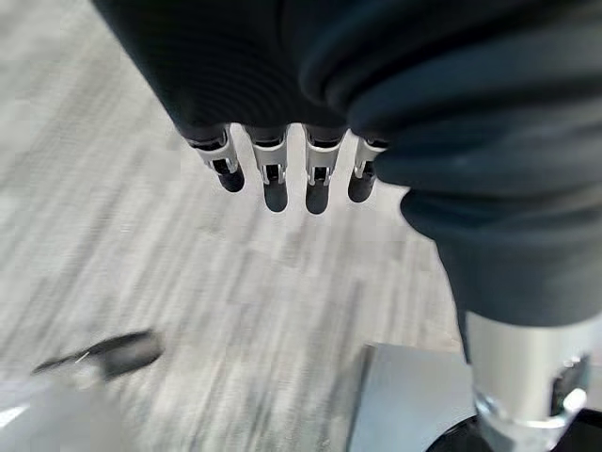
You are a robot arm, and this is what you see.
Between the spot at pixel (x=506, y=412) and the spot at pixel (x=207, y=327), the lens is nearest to the spot at pixel (x=506, y=412).
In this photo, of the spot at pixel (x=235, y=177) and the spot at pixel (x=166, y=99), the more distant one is the spot at pixel (x=235, y=177).
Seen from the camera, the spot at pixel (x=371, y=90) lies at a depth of 58mm.
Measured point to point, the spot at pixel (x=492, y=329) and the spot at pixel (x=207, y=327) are 594mm apart.
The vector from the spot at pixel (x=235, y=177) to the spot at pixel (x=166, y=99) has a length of 91mm.
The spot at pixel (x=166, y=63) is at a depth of 69mm.
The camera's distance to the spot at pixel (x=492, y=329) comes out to 69mm.
